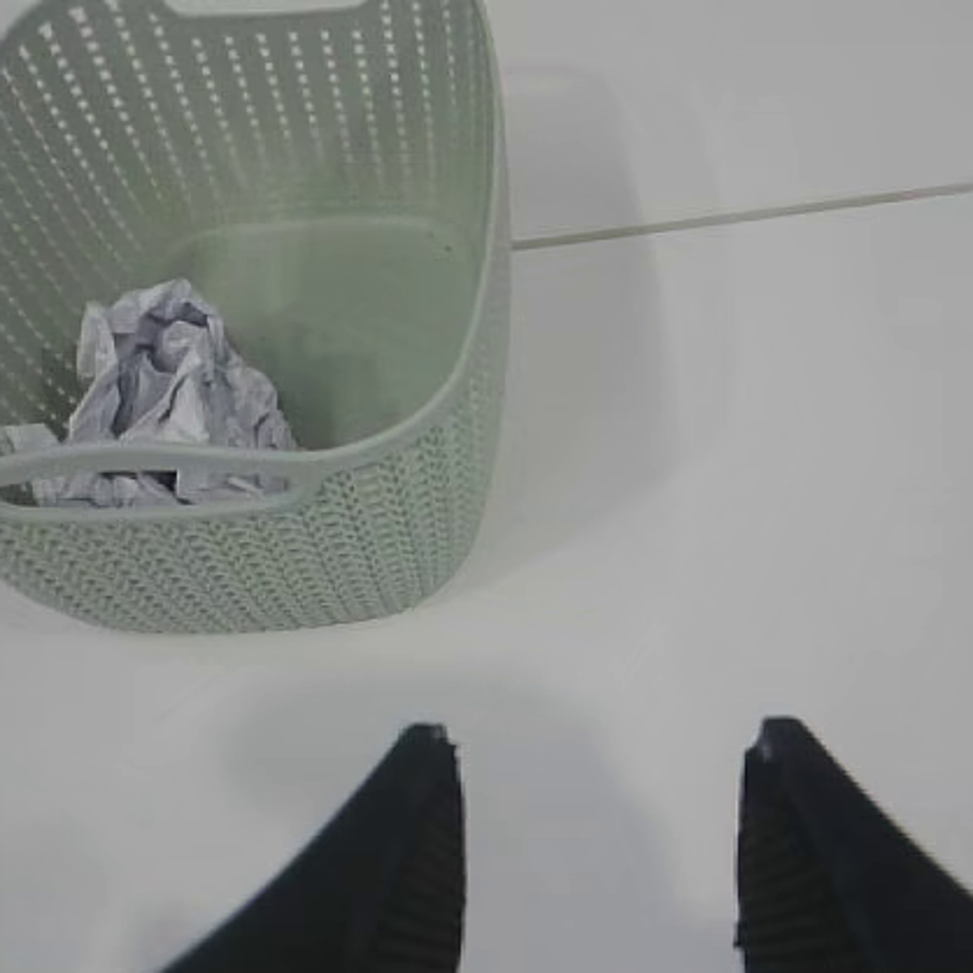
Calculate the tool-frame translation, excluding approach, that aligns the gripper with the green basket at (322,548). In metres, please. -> 0.063 meters left, then 0.048 meters down
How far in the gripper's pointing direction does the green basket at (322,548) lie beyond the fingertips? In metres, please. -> 0.149 meters
